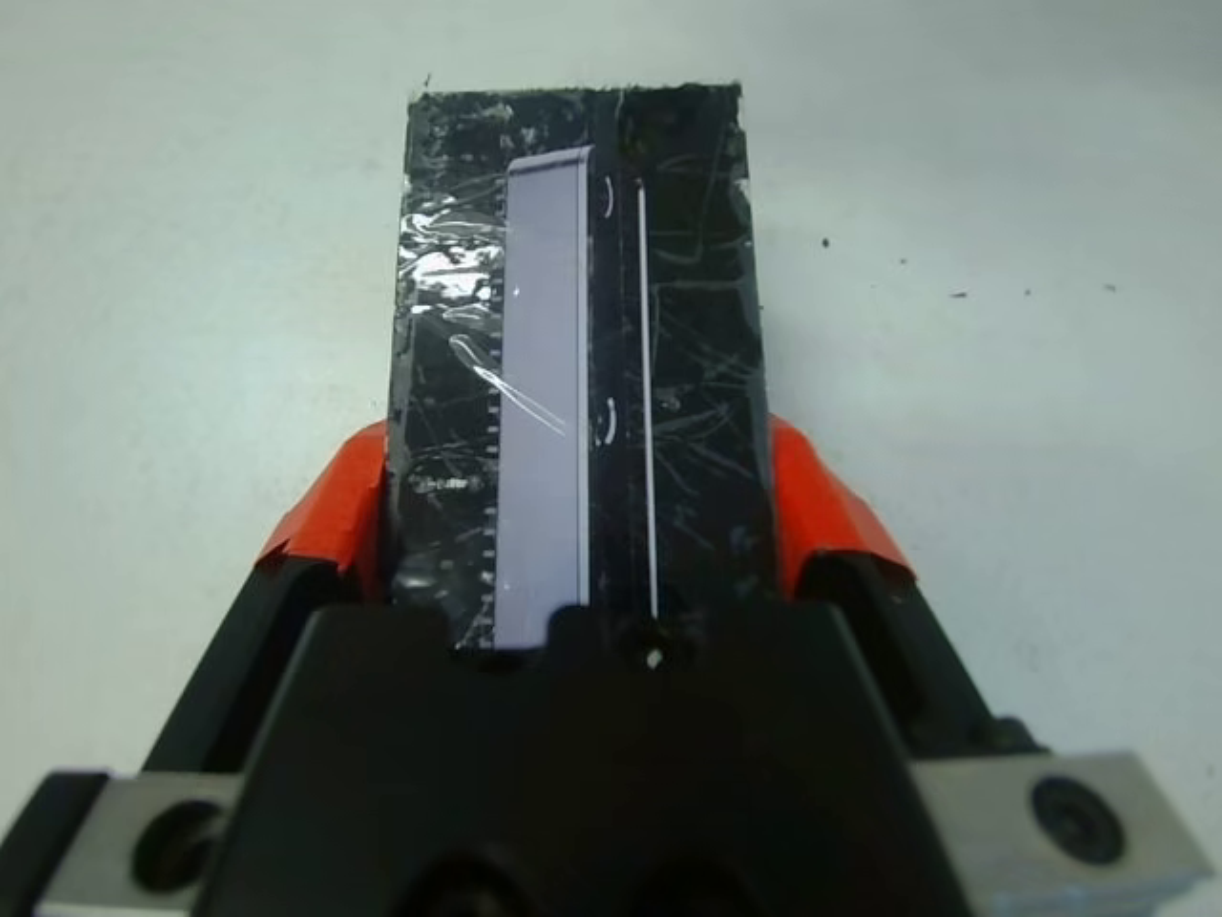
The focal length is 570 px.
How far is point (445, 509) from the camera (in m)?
0.096
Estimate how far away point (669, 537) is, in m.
0.093
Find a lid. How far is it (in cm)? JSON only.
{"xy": [571, 344], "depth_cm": 10.1}
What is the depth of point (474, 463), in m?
0.098
